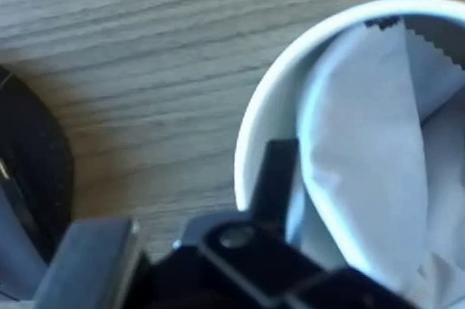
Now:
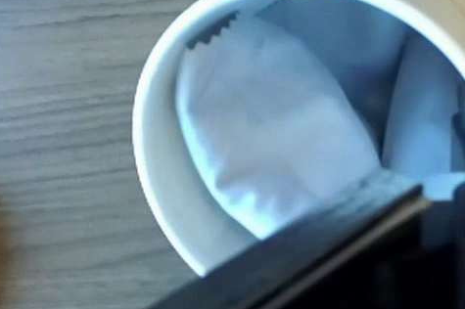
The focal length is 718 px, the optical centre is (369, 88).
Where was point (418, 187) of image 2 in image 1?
moved
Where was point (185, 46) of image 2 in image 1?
moved
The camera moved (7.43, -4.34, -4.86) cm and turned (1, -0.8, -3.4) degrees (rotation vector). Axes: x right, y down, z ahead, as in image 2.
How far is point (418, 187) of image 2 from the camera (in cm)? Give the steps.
Same point in image 1: it moved, so can't triangulate
Estimated depth ≈ 12.6 cm
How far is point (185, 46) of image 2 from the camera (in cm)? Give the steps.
Same point in image 1: it moved, so can't triangulate
Estimated depth ≈ 16.3 cm
